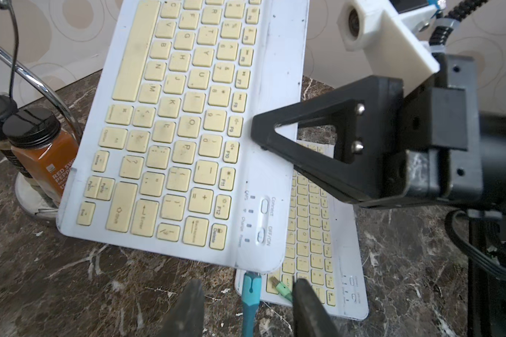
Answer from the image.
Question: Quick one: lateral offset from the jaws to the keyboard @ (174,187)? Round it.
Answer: The TCP must translate sideways to align with the keyboard @ (174,187), by 5 cm to the left.

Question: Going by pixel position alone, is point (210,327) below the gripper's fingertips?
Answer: Yes.

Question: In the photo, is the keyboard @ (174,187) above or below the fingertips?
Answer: In the photo, the keyboard @ (174,187) is above the fingertips.

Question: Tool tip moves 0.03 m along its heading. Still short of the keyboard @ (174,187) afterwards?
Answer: yes

